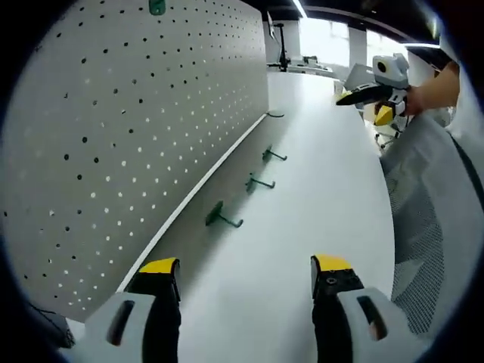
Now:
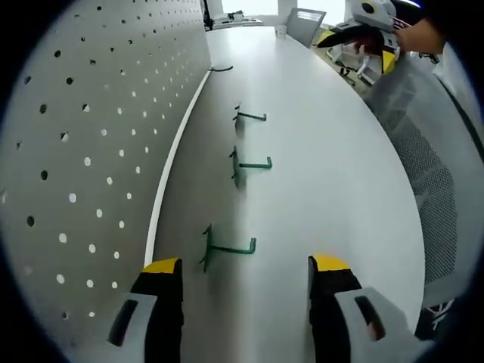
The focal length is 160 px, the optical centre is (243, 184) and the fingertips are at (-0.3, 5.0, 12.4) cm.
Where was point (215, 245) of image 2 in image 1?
[220, 214]
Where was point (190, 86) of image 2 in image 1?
[243, 124]
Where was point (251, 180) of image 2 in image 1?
[257, 190]
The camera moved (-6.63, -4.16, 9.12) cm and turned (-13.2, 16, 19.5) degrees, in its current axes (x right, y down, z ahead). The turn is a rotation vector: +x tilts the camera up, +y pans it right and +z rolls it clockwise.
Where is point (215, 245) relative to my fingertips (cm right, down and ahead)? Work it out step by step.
Same point in image 1: (220, 214)
Lens distortion: small
With the camera's turn undone = (220, 214) rotated by (13.2, -16, -19.5) degrees = (179, 192)
Disparity in y = 192 - 245 = -53 px
Pixels from centre = 192 - 184 = 8 px
Depth = (focal length × move down - pixels from centre × move ahead) / disparity = (160 × (-4.16) - 8 × 9.12) / (-53) = (-665.6 - 72.96) / (-53) = -738.56 / (-53) = 13.9 cm
Right of the camera ≈ -2.6 cm
Down from the camera ≈ 5.6 cm
From the fingertips = (right, down, depth) - fingertips = (-2.6, 5.6, 13.9) - (-0.3, 5.0, 12.4) = (-2.3, 0.6, 1.5) cm
If I closed now, would that point be between the fingertips? maybe
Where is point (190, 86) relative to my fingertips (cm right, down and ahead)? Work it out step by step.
Same point in image 1: (243, 124)
Lens distortion: too large to triangulate
Depth by eye ≈ 22.9 cm
Right of the camera ≈ -9.2 cm
Down from the camera ≈ -17.1 cm
From the fingertips = (right, down, depth) - fingertips = (-9.2, -17.1, 22.9) - (-0.3, 5.0, 12.4) = (-8.9, -22.1, 10.5) cm
If I closed now, would that point be between the fingertips? no
